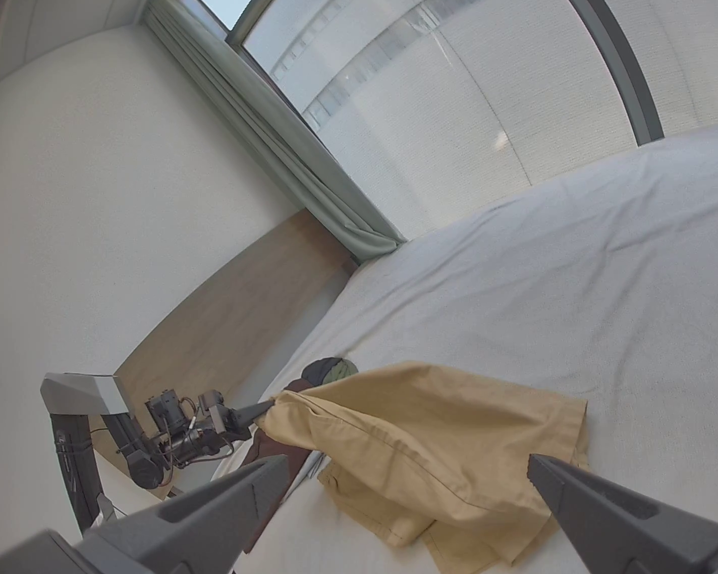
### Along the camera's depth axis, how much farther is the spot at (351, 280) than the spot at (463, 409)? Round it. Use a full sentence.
The front-to-back separation from the spot at (463, 409) back to the spot at (351, 280) is 116 cm.

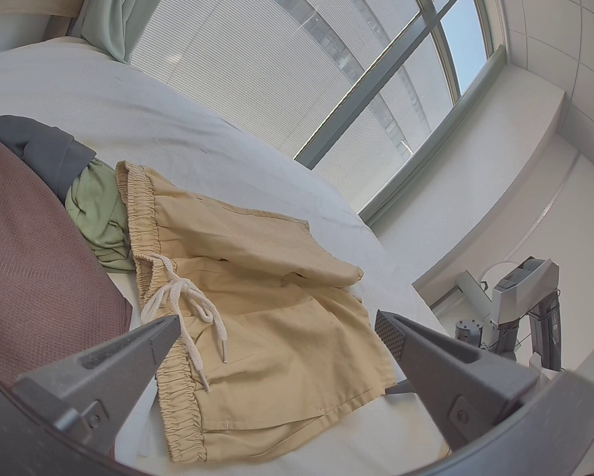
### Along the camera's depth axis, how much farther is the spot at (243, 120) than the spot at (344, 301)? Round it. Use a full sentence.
The front-to-back separation from the spot at (344, 301) back to the spot at (243, 120) is 70 cm.

